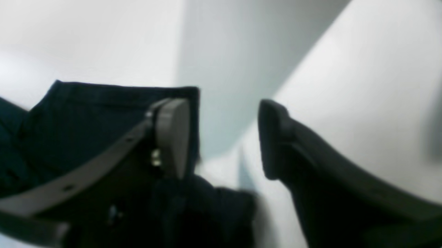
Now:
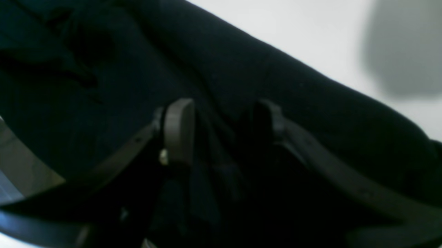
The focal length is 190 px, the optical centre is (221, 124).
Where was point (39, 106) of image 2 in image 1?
out of view
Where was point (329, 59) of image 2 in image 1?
hidden
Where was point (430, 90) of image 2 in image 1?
[220, 146]
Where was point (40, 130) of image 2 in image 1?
out of view
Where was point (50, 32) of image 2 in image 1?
out of view
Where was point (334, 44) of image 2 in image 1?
hidden
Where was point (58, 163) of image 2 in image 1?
out of view
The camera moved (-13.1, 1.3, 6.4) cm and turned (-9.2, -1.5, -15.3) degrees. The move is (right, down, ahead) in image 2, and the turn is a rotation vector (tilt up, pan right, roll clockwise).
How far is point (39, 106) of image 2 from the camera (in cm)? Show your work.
In image 1: out of view, so can't triangulate
Estimated depth ≈ 17.9 cm
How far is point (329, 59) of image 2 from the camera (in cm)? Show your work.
In image 1: hidden, so can't triangulate
Estimated depth ≈ 13.1 cm
